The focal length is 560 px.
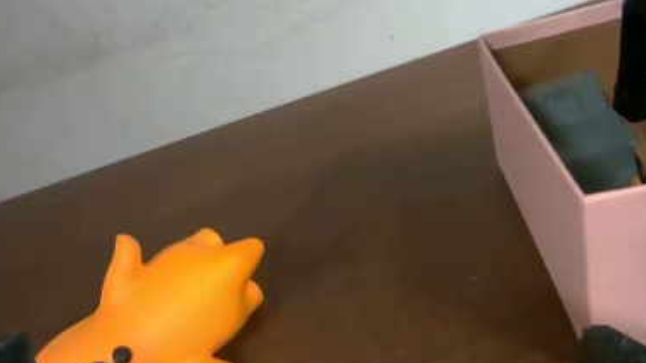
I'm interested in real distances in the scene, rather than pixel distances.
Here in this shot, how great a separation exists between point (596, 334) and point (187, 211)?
0.439 meters

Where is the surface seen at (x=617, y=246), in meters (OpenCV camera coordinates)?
(0.114, 0.025, 0.220)

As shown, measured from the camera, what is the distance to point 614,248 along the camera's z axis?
0.220 meters

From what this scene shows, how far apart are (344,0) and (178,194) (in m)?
0.264

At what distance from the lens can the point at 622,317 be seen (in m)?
0.240

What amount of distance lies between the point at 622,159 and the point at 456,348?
131 mm

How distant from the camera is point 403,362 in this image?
0.990 feet

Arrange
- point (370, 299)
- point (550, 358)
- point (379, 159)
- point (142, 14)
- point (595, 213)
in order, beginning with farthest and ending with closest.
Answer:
point (142, 14), point (379, 159), point (370, 299), point (550, 358), point (595, 213)

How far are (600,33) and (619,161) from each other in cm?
9.6

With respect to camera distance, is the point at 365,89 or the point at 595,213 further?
the point at 365,89

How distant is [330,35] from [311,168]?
18.0cm

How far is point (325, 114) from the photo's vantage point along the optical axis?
57.8 centimetres

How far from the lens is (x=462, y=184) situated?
16.38 inches

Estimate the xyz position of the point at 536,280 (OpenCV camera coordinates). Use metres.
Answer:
(0.120, 0.056, 0.320)

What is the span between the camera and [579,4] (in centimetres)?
62.6

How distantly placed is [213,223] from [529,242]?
9.87 inches

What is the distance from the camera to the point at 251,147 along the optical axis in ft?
1.861

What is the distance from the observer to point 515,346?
289 millimetres

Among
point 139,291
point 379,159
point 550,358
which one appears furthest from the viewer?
point 379,159

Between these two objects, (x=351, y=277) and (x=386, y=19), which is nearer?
(x=351, y=277)

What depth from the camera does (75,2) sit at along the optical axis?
21.62 inches

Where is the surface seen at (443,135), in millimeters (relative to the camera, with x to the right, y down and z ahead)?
(102, -39, 479)
